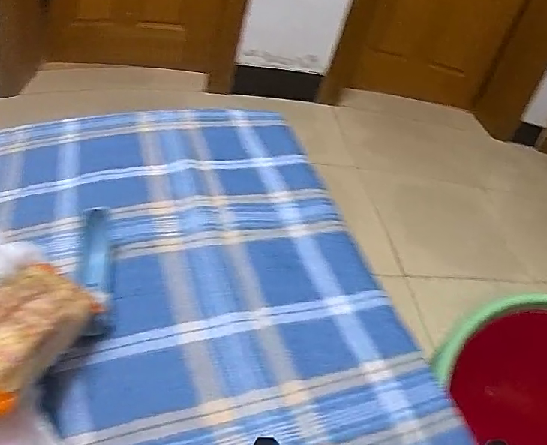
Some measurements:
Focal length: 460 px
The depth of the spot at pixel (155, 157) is 35.2 cm.
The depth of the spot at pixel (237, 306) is 24.8 cm.
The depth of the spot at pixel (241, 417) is 19.6 cm.
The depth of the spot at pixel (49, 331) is 17.1 cm.
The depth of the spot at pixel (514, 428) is 39.8 cm.
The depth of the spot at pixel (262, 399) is 20.5 cm.
